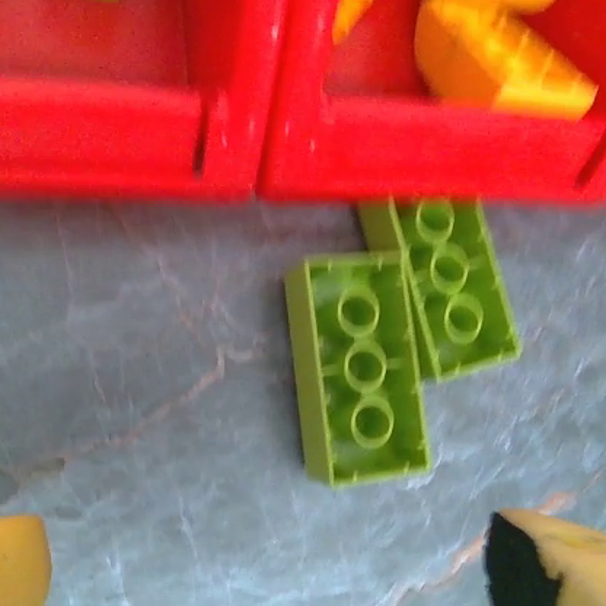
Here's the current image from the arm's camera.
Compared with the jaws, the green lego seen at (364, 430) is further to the right in the image.
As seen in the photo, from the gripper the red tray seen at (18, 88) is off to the left.
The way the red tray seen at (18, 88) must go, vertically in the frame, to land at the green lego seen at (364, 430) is down.
